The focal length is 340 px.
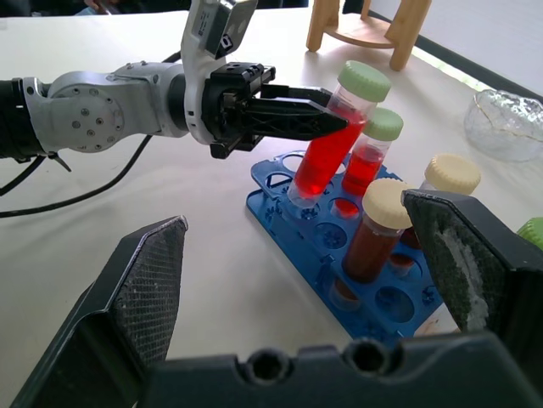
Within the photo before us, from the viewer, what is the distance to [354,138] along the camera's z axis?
0.786ft

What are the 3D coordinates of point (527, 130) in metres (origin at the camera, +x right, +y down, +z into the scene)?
(0.360, -0.100, 0.459)

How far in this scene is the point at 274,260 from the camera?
11.68 inches

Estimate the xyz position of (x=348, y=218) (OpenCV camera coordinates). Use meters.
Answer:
(0.065, 0.012, 0.271)

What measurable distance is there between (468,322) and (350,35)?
638mm

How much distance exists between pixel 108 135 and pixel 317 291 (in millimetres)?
202

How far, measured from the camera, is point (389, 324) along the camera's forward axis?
0.211 metres

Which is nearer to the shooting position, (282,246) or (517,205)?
(282,246)

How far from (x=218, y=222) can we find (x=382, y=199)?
0.553ft

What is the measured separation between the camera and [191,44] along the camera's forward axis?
218 mm

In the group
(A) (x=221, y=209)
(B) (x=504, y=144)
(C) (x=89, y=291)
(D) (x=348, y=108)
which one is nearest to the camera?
(C) (x=89, y=291)

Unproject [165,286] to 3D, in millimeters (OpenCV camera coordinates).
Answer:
(-25, 21, 84)

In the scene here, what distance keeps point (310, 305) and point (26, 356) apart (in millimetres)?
200

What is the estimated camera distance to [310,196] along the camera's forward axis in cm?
26.8

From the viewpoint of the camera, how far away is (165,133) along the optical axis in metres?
0.271

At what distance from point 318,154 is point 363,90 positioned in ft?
0.175

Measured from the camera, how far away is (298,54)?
641 mm

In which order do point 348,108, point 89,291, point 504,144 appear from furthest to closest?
point 504,144 > point 348,108 > point 89,291

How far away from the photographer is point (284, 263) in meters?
0.296

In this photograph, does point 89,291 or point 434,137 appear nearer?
point 89,291

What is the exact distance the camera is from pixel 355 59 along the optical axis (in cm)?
66.5

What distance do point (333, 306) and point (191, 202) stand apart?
164 mm
